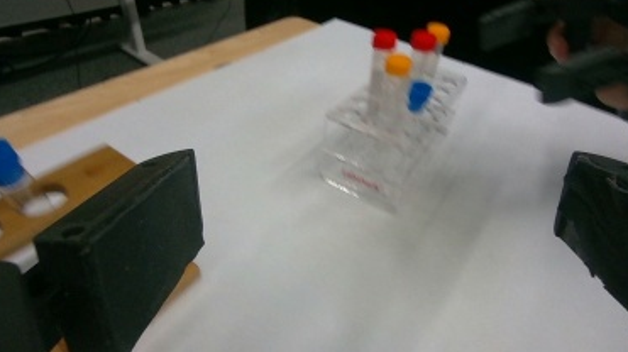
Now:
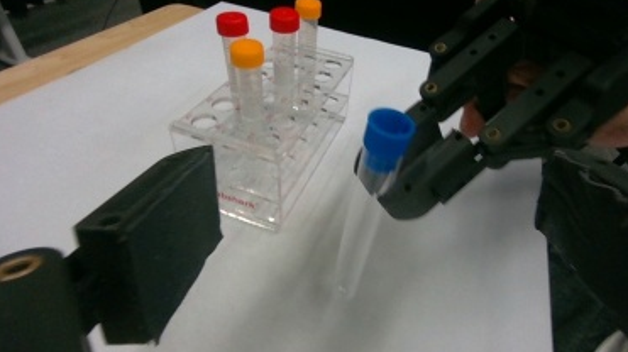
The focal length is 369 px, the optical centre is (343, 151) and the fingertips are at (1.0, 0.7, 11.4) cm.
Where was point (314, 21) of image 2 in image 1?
[440, 44]
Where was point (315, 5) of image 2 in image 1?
[442, 30]
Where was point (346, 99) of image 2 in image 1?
[452, 114]
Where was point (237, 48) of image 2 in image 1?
[390, 59]
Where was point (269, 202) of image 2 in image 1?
[392, 187]
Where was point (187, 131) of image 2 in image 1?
[338, 120]
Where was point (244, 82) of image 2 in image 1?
[385, 87]
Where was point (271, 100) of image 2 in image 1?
[402, 105]
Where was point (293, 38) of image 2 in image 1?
[426, 56]
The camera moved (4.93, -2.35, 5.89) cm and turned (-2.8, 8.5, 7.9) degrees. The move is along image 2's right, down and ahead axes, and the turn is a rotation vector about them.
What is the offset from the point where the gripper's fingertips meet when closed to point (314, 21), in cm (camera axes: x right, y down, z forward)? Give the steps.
Match in image 1: (440, 44)
Lens distortion: small
With the camera's turn undone = (440, 44) rotated by (2.8, -8.5, -7.9) degrees = (368, 19)
Disparity in x = 368 - 314 = 54 px
Pixels from centre = 368 - 343 = 25 px
Depth = (focal length · move right - pixels from centre · move ahead) / disparity = (369 · 4.93 - 25 · 5.89) / 54 = (1819.17 - 147.25) / 54 = 1671.92 / 54 = 31.0 cm
Right of the camera = (x - centre x) · depth / focal length = (314 - 343) · 31.0 / 369 = -2.4 cm
Down from the camera = (y - centre y) · depth / focal length = (21 - 151) · 31.0 / 369 = -10.9 cm
From the fingertips = (right, down, depth) - fingertips = (-2.4, -10.9, 31.0) - (1.0, 0.7, 11.4) = (-3.4, -11.6, 19.6) cm
Between the fingers? no
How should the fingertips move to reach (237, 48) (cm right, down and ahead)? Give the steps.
Match in image 1: (390, 59)
Lens distortion: small
With the camera's turn undone = (390, 59) rotated by (2.8, -8.5, -7.9) degrees = (321, 38)
Disparity in x = 321 - 237 = 84 px
Pixels from centre = 321 - 343 = -22 px
Depth = (focal length · move right - pixels from centre · move ahead) / disparity = (369 · 4.93 - (-22) · 5.89) / 84 = (1819.17 - (-129.58)) / 84 = 1948.75 / 84 = 23.2 cm
Right of the camera = (x - centre x) · depth / focal length = (237 - 343) · 23.2 / 369 = -6.7 cm
Down from the camera = (y - centre y) · depth / focal length = (48 - 151) · 23.2 / 369 = -6.5 cm
From the fingertips = (right, down, depth) - fingertips = (-6.7, -6.5, 23.2) - (1.0, 0.7, 11.4) = (-7.7, -7.2, 11.8) cm
Between the fingers? no
